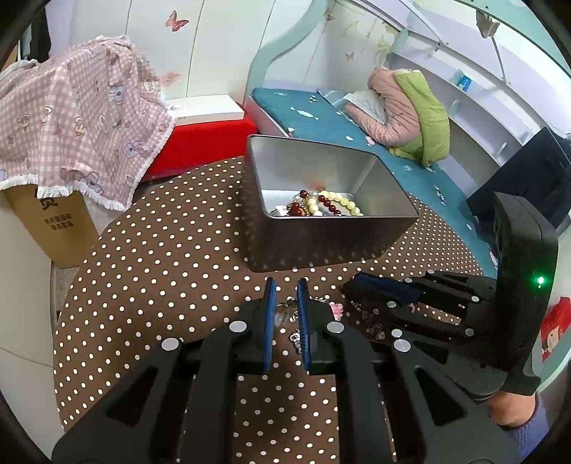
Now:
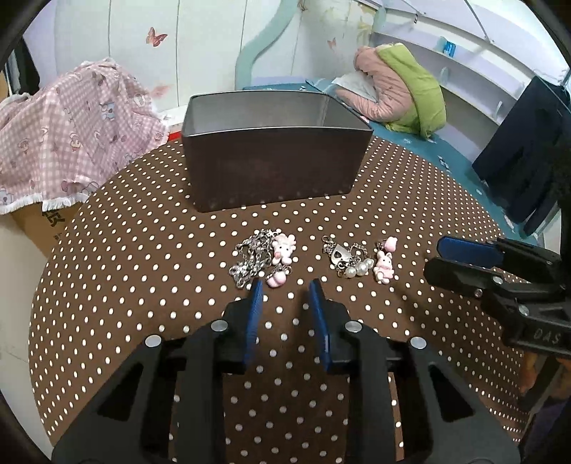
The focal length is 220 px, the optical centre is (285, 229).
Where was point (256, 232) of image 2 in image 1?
hidden
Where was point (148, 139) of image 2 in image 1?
[153, 128]
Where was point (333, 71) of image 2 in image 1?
[345, 84]
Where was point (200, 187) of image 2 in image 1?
[264, 255]
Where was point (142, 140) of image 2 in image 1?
[146, 129]
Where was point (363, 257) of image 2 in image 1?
hidden
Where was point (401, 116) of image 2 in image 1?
[406, 143]
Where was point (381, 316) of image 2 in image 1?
hidden
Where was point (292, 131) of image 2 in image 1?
[364, 220]
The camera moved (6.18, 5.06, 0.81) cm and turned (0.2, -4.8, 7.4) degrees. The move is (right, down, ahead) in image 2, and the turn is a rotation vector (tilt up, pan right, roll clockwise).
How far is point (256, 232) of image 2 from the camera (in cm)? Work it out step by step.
Same point in image 1: hidden, so can't triangulate
Estimated depth ≈ 16.1 cm
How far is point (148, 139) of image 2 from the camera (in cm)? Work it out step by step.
Same point in image 1: (153, 128)
Lens distortion: too large to triangulate
Estimated depth ≈ 83.6 cm
